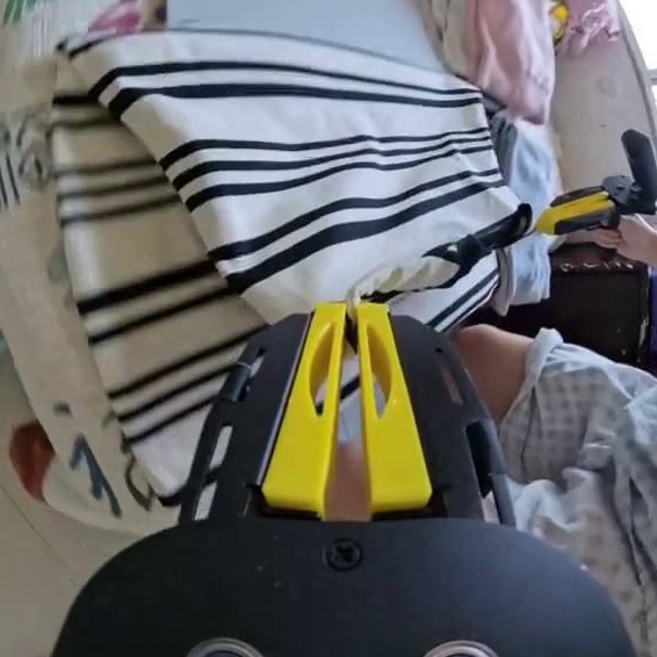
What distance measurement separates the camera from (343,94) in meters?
0.271

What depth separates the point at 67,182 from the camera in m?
0.149

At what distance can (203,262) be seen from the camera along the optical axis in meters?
0.205

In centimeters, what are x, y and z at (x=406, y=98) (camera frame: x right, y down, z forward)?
(9.4, -28.3, 33.2)

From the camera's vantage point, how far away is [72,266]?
0.509 feet

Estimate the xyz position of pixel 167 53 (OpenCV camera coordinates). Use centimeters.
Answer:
(-12.1, -19.3, 16.6)

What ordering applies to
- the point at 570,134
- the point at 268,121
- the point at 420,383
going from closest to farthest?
the point at 420,383 → the point at 268,121 → the point at 570,134

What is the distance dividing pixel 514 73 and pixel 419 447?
0.686m

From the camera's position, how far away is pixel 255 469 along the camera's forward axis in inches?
2.72

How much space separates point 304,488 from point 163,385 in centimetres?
16.0

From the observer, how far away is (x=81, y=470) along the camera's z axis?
6.37 inches

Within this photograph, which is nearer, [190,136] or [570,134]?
[190,136]

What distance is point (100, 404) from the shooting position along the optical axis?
0.551 feet

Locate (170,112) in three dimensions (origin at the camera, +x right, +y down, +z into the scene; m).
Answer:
(-0.107, -0.138, 0.170)

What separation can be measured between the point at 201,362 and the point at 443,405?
17.0 cm

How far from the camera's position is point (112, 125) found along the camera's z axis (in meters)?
0.159

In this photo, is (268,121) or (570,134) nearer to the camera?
(268,121)

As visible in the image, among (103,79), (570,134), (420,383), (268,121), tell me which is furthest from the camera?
(570,134)

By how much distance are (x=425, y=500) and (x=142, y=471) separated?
19.7 centimetres

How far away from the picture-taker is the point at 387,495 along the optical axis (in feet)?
0.208

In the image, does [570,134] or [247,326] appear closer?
[247,326]

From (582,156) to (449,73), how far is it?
1.473m

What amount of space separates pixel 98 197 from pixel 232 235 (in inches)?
3.56
